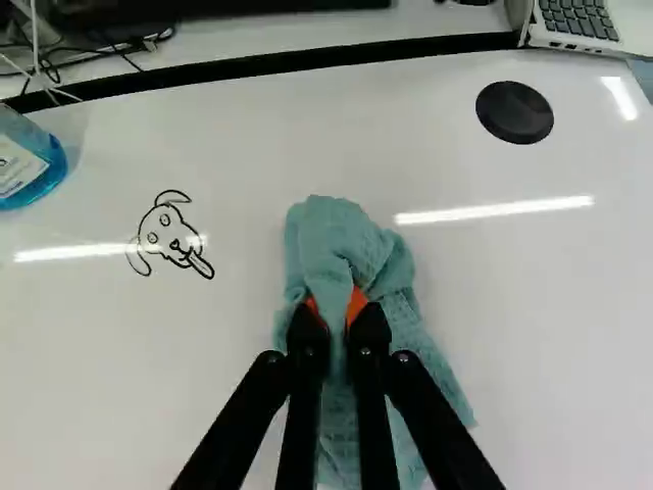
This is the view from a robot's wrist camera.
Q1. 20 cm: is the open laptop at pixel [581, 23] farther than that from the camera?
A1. Yes.

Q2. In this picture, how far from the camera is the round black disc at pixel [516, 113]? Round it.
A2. 28 cm.

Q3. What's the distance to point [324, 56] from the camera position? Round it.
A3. 30 cm.

